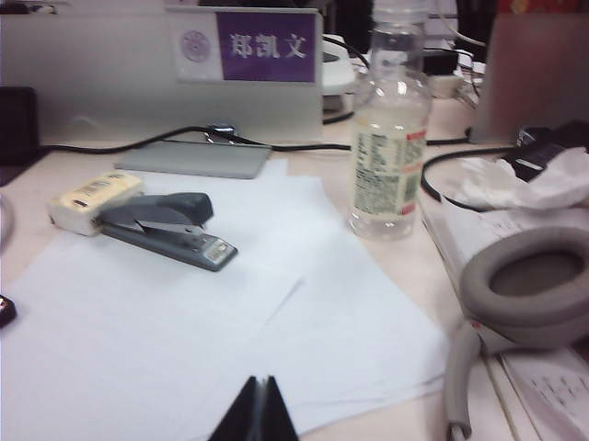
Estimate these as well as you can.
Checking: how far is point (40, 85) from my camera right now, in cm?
Looks like 57.2 cm.
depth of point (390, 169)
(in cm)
Point (390, 169) sits about 35.0 cm away.
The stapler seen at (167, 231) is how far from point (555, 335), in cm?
About 30.8 cm apart.
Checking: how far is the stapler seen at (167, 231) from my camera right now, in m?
0.381 m.
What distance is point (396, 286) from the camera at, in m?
Close to 0.334 m.
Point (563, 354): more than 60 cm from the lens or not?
No
